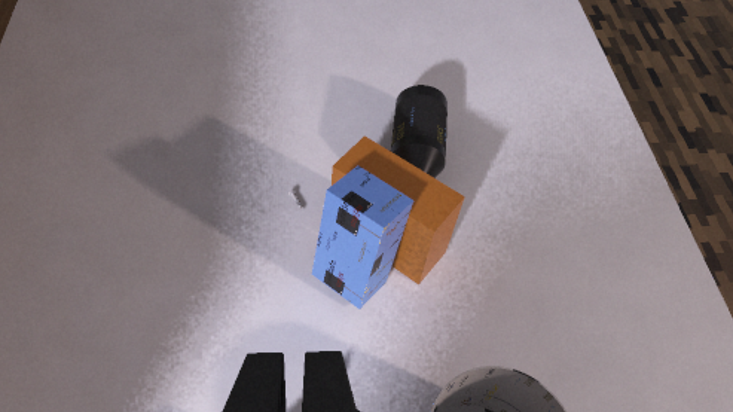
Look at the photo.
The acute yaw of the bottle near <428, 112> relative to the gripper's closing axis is 81°.
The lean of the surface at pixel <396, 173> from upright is 90°.
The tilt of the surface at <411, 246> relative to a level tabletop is 90°.
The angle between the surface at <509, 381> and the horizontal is 90°.
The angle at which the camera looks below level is 54°.
